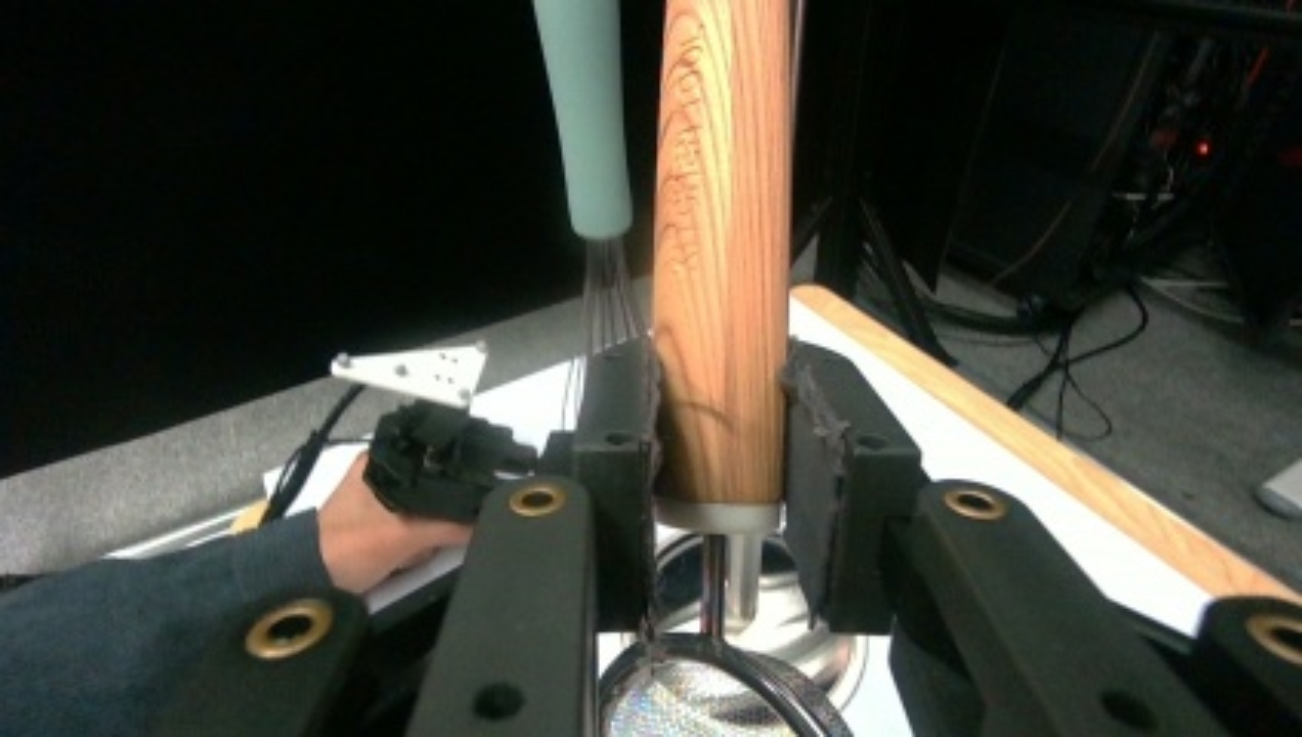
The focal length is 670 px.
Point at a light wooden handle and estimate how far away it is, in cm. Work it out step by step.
Location: (726, 75)
Edge pixels: (655, 250), (787, 252)
Apparent size = √((787 - 655)² + (252 - 250)²) = 132 px
Actual size ≈ 2.2 cm
Distance = focal length × actual size / apparent size = 670 × 2.2 / 132 = 11.2 cm
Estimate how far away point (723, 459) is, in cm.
9.9
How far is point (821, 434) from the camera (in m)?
0.083
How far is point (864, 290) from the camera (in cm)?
176.9
